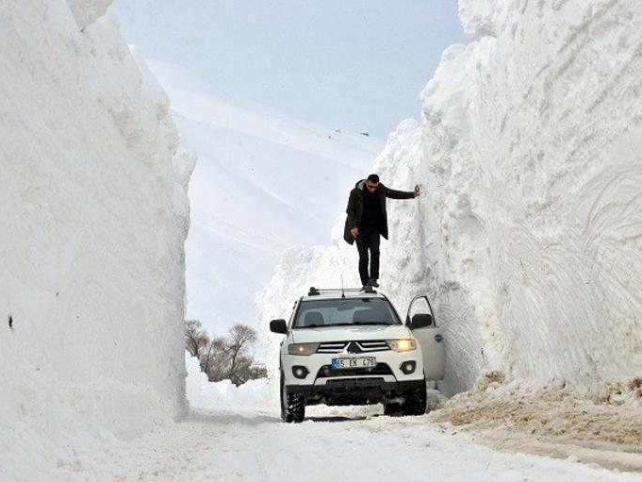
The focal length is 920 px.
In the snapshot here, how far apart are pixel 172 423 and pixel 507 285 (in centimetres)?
437

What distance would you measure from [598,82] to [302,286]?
3130 centimetres

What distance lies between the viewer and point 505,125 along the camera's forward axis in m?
10.8

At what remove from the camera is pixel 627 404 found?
22.2 feet

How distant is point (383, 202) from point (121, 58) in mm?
5306

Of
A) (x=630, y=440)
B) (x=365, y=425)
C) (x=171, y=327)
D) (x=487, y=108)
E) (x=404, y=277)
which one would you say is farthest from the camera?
(x=404, y=277)

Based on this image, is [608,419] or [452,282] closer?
[608,419]

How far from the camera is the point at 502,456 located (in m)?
5.55

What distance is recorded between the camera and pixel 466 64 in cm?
1463

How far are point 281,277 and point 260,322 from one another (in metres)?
4.07

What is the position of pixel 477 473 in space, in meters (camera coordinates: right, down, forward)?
(0.84, 1.24, 4.91)

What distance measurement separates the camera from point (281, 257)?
137 ft

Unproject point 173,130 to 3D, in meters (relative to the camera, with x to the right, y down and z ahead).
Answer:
(-2.53, -1.89, 15.70)

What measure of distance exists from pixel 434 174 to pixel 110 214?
685 cm

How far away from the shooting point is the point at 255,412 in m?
17.2

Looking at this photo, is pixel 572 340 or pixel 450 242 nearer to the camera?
pixel 572 340

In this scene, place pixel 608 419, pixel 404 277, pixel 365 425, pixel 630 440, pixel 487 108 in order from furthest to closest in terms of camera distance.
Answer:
pixel 404 277 → pixel 487 108 → pixel 365 425 → pixel 608 419 → pixel 630 440

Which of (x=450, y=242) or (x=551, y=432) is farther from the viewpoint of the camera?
(x=450, y=242)

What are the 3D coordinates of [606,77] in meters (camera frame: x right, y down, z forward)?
(2.30, -1.31, 7.39)

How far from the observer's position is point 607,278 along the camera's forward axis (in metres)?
7.56

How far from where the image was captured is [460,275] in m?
13.5

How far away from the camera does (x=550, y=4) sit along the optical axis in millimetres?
8708

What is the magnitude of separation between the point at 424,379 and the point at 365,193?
4547 mm
